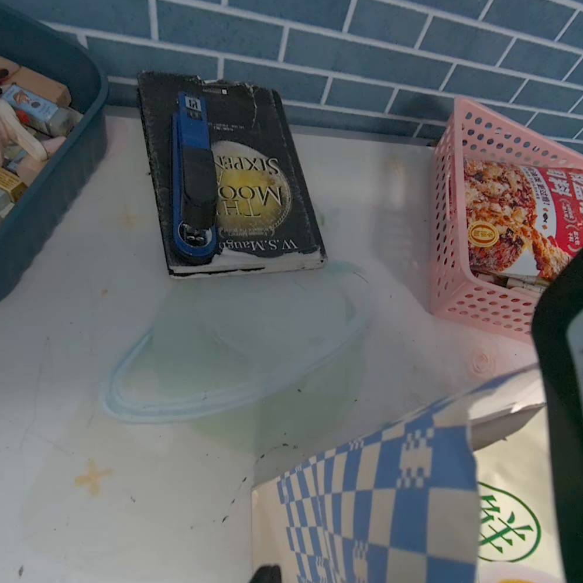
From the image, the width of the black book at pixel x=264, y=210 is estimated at 15 cm.
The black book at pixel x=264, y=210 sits 39 cm from the camera.
